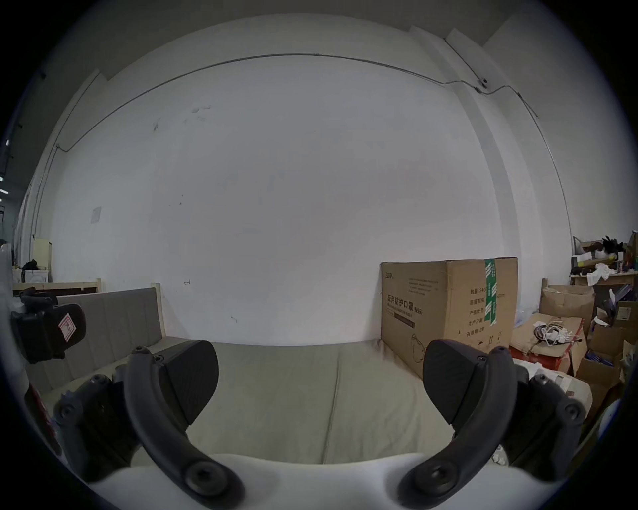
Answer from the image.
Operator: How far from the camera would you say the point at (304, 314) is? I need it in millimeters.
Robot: Approx. 1113 mm
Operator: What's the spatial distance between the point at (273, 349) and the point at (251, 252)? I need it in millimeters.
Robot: Approx. 601 mm
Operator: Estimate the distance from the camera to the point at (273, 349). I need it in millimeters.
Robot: Approx. 1005 mm
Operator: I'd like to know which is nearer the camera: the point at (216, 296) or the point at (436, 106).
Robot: The point at (216, 296)
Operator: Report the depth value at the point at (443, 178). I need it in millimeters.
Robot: Approx. 1227 mm
